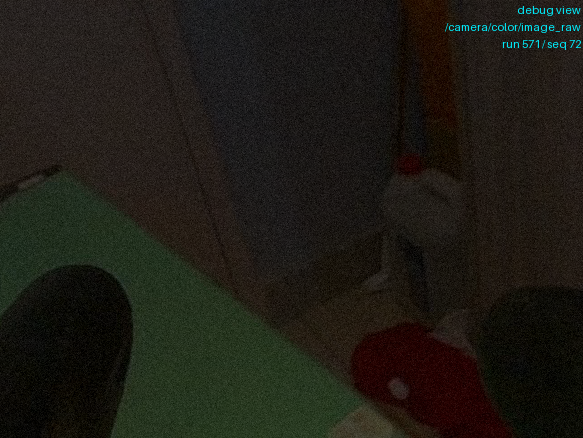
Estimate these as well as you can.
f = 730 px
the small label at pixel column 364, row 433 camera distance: 0.37 m.
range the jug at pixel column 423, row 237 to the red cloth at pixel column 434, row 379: 0.21 m.
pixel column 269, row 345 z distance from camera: 0.44 m.
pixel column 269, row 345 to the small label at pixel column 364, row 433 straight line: 0.09 m.
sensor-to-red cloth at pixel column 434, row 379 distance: 1.08 m.
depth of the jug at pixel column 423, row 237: 1.08 m.
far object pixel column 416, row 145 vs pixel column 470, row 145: Pixel column 416, row 145.
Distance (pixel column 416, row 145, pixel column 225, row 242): 0.35 m.
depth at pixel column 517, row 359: 0.10 m.
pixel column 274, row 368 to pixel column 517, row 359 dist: 0.33 m.
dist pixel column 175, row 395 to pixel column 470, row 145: 0.58 m.
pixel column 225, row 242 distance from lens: 1.18 m.
